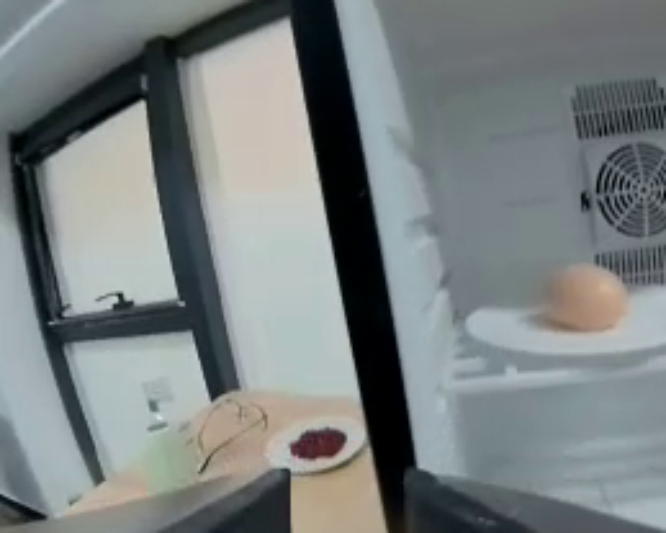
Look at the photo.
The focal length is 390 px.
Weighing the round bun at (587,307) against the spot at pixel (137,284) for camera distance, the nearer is the round bun at (587,307).
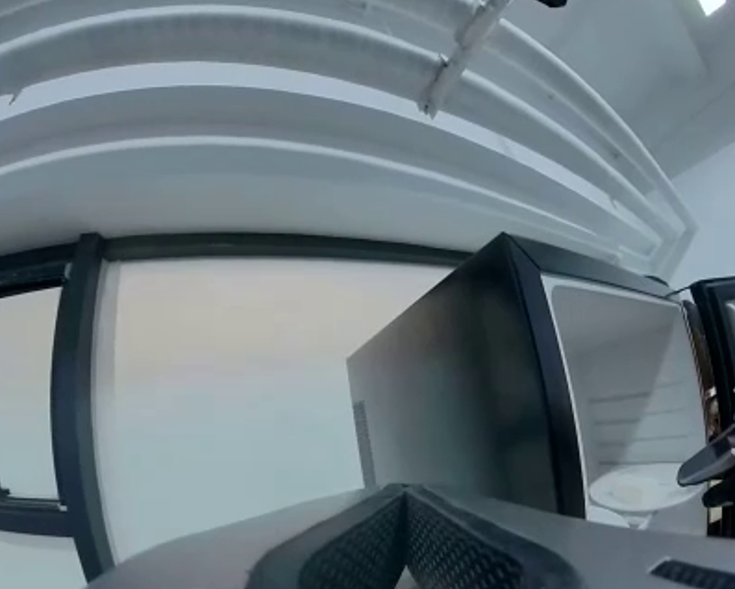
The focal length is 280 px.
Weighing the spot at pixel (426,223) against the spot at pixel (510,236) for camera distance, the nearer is the spot at pixel (510,236).
